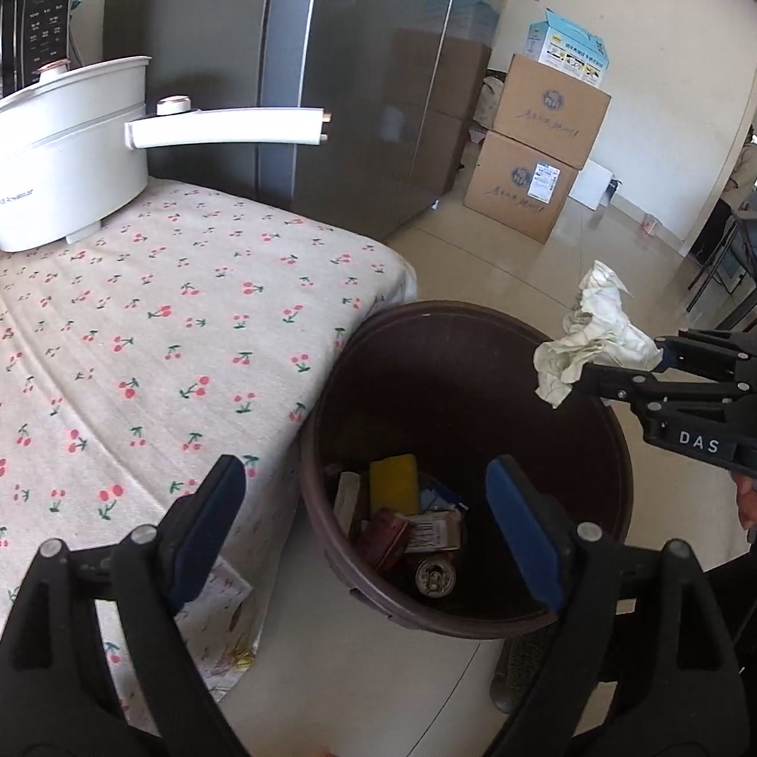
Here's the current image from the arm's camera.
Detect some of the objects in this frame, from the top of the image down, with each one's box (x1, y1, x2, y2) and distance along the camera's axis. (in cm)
cardboard box: [384, 29, 491, 120], 64.6 cm
cardboard box: [493, 55, 610, 169], 79.1 cm
cardboard box: [464, 132, 578, 243], 99.2 cm
brown trash can: [301, 301, 632, 639], 36.3 cm
yellow sponge: [369, 454, 419, 516], 43.8 cm
dark red package: [354, 510, 413, 571], 35.5 cm
metal can: [415, 557, 457, 599], 33.8 cm

